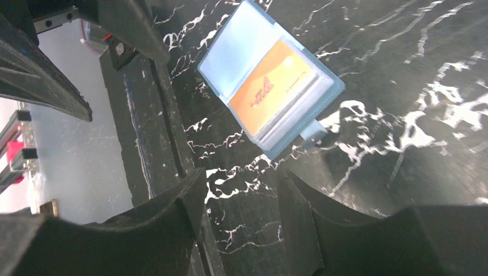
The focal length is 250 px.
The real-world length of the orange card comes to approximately 84 mm.
